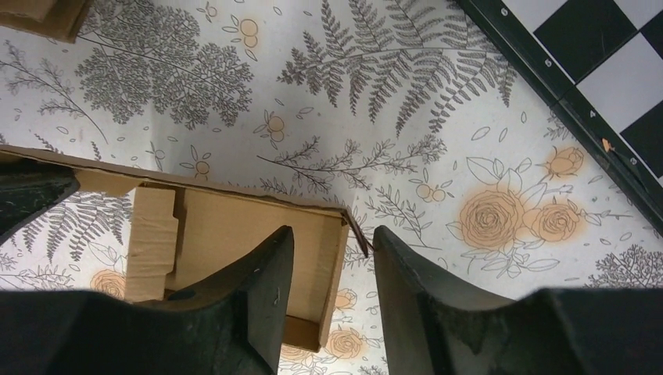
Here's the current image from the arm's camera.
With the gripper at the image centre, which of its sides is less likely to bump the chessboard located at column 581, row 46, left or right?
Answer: left
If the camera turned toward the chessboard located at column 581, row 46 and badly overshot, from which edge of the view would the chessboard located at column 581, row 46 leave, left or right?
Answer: left
